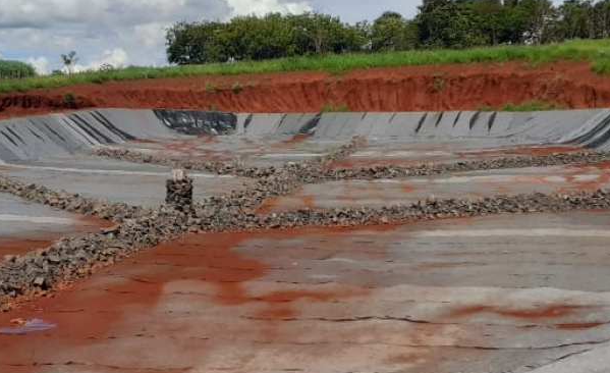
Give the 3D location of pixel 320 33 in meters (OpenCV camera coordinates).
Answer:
(1.43, -14.28, 67.05)

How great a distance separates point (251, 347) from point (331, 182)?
12.5 m

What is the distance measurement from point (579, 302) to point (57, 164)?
2067cm

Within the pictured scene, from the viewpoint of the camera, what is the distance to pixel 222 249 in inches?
474

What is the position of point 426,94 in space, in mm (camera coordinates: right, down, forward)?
(6923, -5264, 41045)

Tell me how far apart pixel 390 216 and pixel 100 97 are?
33.3 meters

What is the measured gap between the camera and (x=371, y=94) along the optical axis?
42.4m

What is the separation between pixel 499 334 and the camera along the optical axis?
24.4ft

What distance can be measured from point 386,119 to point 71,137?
1544 centimetres

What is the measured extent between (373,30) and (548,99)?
39.6 m

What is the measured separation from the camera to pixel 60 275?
10.4 meters

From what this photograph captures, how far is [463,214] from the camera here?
14.2m

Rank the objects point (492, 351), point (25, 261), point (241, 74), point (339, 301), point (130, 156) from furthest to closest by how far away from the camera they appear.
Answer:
point (241, 74) > point (130, 156) > point (25, 261) > point (339, 301) > point (492, 351)

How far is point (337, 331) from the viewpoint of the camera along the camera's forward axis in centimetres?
791

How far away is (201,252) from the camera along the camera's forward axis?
11.8 m

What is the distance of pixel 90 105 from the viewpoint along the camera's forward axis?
1577 inches

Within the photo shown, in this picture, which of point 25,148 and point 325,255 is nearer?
point 325,255

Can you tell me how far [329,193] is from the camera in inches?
708

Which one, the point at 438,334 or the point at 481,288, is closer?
the point at 438,334

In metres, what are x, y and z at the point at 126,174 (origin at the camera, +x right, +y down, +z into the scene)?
(-5.48, -0.36, 22.27)

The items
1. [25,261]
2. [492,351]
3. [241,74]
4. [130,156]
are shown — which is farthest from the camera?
[241,74]

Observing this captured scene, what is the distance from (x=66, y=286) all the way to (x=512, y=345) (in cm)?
611

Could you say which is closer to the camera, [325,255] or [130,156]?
[325,255]
